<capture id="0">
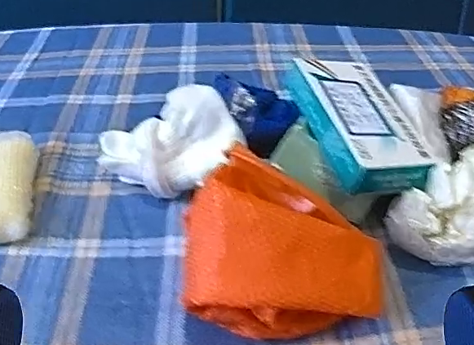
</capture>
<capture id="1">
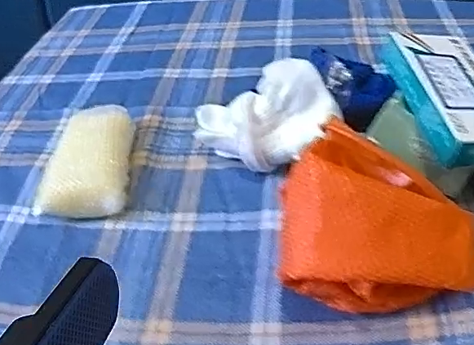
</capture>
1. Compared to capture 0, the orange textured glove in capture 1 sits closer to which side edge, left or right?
Right
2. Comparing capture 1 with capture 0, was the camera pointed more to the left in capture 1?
Yes
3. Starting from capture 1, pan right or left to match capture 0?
Right
